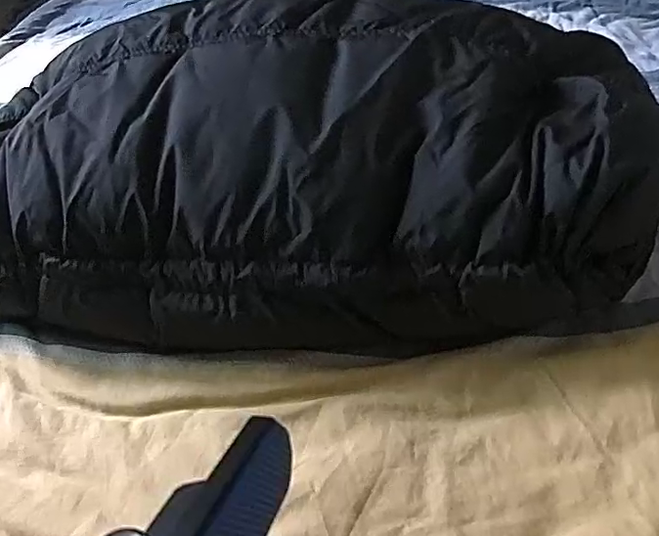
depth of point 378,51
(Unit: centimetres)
36.3
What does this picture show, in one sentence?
A puffy black quilted item, like a padded jacket, lies on a bed with yellowish fabric in front and blue and white fabric behind, while a dark gripper finger reaches in from the bottom edge.
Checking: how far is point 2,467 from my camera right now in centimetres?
33.3
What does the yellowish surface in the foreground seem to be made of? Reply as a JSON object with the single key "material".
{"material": "fabric"}
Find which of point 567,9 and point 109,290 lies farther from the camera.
point 567,9
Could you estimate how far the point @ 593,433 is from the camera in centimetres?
30.0
